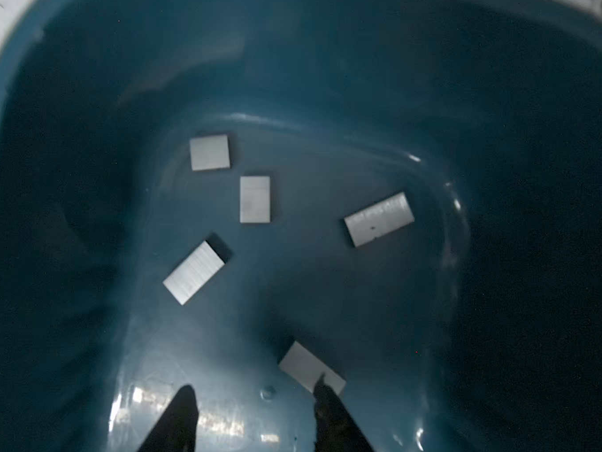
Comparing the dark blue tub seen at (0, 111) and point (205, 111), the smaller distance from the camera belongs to the dark blue tub seen at (0, 111).
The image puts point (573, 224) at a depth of 9.6 centimetres.
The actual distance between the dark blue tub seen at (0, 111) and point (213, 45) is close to 5.7 centimetres.
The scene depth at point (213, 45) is 8.8 centimetres.
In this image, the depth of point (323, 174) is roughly 12.7 centimetres.
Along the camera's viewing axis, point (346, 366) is 12.9 centimetres out.
